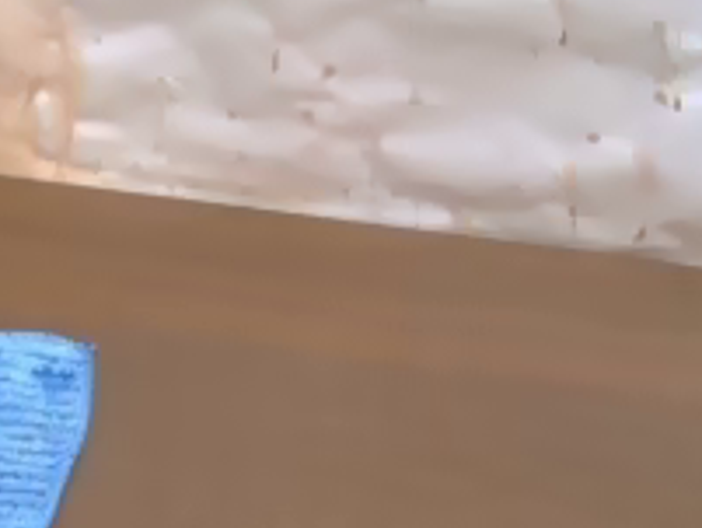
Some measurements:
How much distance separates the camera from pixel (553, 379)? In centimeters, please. Around 51.0 centimeters.
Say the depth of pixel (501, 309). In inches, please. Around 22.2 inches.
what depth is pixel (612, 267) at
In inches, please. Around 24.8 inches.
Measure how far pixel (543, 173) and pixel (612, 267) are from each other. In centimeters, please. Around 6.4 centimeters.
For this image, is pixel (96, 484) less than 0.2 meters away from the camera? No.
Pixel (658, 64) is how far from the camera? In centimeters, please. Around 61.1 centimeters.
